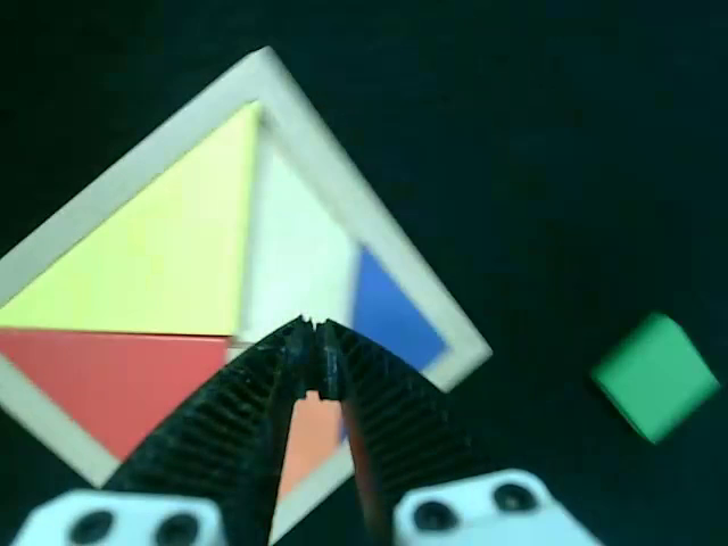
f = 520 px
Between the point at (514, 512) and the point at (309, 38), the one lying at greater depth is the point at (309, 38).
Between the point at (544, 380) and the point at (44, 145), the one lying at greater depth is the point at (544, 380).
The actual distance between the point at (279, 292) and the point at (544, 380) is close to eleven centimetres.
The camera sees the point at (279, 292) at a depth of seventeen centimetres.
From the viewpoint of this photo, the point at (125, 207) is sixteen centimetres away.
The point at (209, 149) lies at roughly sixteen centimetres from the camera.
Measured in 3D, the distance from the point at (209, 149) to the point at (514, 512) is thirteen centimetres.
